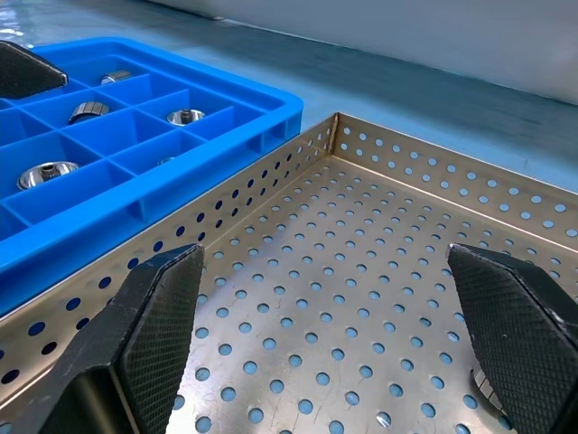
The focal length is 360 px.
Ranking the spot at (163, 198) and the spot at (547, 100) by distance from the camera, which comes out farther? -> The spot at (547, 100)
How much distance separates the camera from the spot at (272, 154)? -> 0.233 m
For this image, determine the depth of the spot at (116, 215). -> 0.161 m
